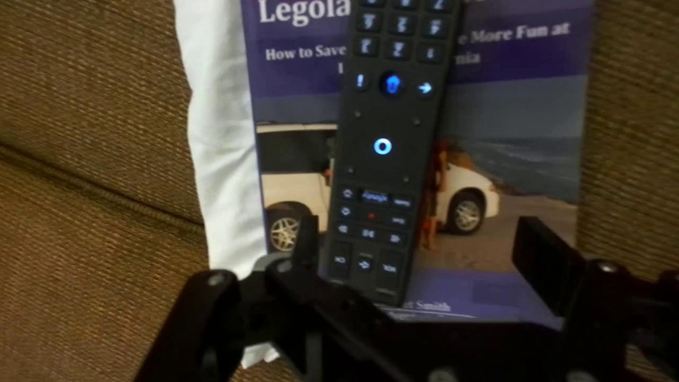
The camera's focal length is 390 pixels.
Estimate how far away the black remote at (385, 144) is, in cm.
17.9
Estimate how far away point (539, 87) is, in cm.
17.1
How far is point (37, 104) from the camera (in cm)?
26.2
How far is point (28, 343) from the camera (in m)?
0.30
